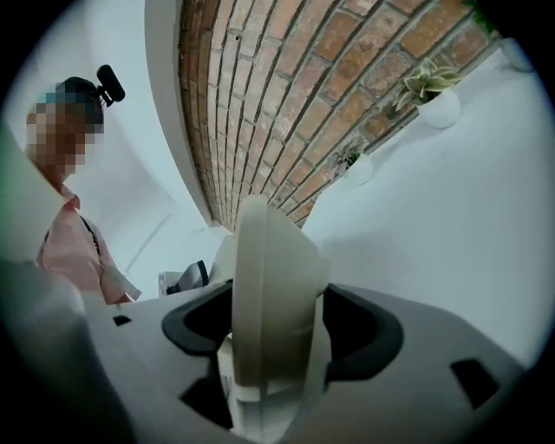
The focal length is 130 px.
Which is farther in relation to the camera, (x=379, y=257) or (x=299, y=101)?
(x=299, y=101)

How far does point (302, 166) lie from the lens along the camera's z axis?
0.389 metres

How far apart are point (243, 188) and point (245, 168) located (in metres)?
0.164

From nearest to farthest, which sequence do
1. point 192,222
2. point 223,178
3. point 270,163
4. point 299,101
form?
point 299,101 → point 270,163 → point 223,178 → point 192,222

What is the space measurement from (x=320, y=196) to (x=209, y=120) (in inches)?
20.60

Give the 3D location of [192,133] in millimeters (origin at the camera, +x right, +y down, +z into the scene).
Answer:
(-428, -441, 532)

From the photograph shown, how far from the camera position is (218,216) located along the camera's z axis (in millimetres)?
1550

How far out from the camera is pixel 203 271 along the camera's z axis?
12.3 cm

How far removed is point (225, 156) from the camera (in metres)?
0.554

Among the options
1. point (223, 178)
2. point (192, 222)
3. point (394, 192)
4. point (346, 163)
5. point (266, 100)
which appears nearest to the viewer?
point (394, 192)

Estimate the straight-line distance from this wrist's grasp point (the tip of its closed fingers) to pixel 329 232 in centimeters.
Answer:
16.2

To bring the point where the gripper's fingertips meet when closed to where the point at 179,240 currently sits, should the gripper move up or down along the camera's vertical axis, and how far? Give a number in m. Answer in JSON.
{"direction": "down", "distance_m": 0.266}

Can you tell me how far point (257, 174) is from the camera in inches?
21.20

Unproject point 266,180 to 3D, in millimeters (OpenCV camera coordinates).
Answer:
(-42, -166, 540)

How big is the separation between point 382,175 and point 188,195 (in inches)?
46.79

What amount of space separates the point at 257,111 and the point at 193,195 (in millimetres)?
909

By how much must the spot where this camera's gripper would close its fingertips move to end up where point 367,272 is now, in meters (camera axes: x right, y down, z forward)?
(0.100, 0.001, 0.006)

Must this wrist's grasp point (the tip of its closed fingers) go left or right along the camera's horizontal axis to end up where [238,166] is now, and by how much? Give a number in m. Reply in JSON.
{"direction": "left", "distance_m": 0.165}

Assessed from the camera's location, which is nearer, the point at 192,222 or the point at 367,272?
the point at 367,272

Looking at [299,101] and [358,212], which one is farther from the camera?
[299,101]

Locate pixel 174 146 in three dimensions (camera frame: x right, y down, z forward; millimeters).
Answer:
(-500, -359, 497)

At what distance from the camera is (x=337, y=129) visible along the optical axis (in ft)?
0.822

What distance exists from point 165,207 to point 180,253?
0.828 m

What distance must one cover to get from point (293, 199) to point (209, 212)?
53.22 inches

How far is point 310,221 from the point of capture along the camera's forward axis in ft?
1.150

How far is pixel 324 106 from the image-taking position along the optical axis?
0.734 feet

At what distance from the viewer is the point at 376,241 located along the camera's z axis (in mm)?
124
